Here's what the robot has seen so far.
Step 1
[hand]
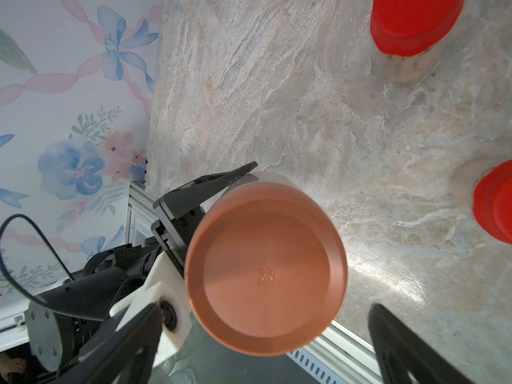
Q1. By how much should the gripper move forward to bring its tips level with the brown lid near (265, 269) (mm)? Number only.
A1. 12

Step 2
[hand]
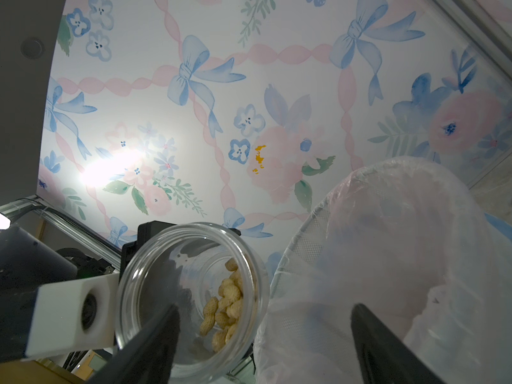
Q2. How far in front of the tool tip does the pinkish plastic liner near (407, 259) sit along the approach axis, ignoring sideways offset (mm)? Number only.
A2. 177

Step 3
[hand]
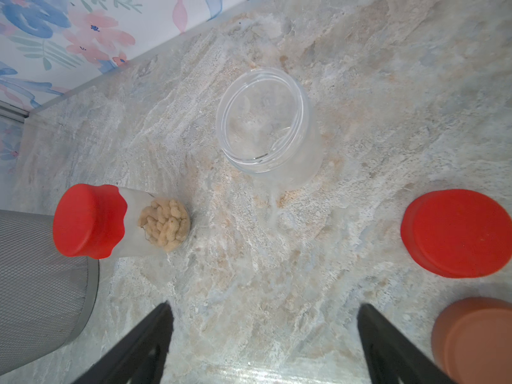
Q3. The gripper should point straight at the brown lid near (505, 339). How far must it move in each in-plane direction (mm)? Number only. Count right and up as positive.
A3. (173, -72)

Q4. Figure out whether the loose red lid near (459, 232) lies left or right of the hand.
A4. right

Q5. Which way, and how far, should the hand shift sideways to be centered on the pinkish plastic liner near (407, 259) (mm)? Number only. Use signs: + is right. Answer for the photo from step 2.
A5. 199

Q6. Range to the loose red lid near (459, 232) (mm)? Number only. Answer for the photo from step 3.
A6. 170

